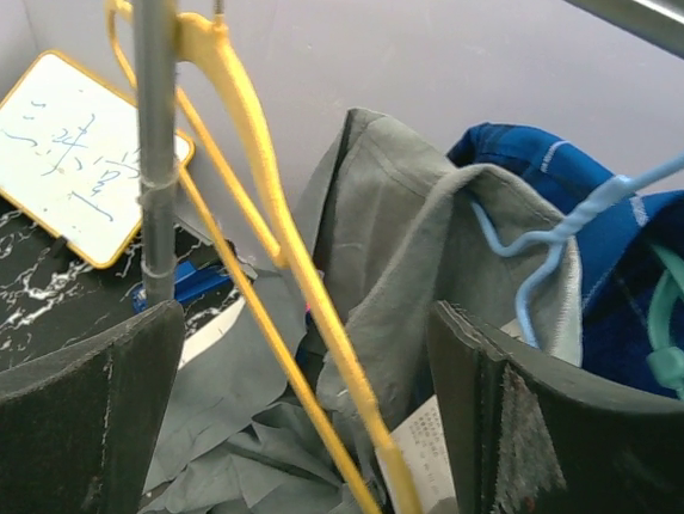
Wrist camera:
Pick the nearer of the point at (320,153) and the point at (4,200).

point at (320,153)

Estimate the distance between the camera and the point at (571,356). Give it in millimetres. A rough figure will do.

144

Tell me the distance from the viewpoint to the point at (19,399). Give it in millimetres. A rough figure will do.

69

